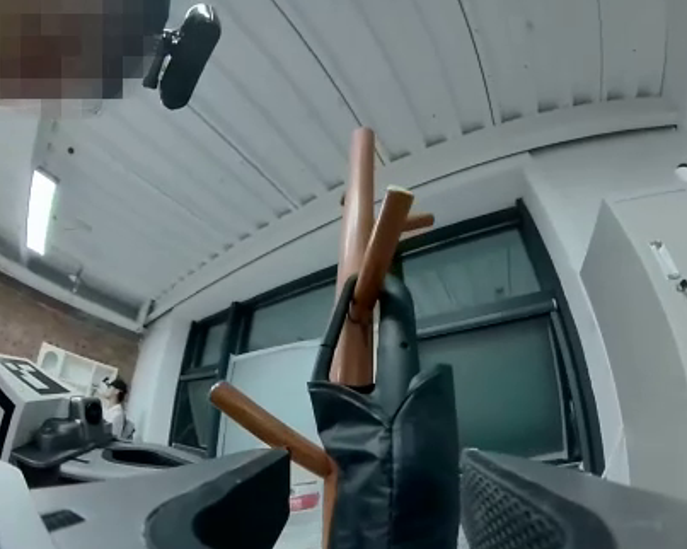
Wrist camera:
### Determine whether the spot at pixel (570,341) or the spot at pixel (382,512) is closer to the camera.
the spot at pixel (382,512)

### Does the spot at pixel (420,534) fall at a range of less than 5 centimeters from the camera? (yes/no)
no

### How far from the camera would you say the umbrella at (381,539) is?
7.4 centimeters

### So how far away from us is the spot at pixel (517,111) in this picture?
126.3 centimeters

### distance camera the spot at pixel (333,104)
138.9 centimeters

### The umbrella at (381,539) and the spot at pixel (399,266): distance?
183.6 centimeters

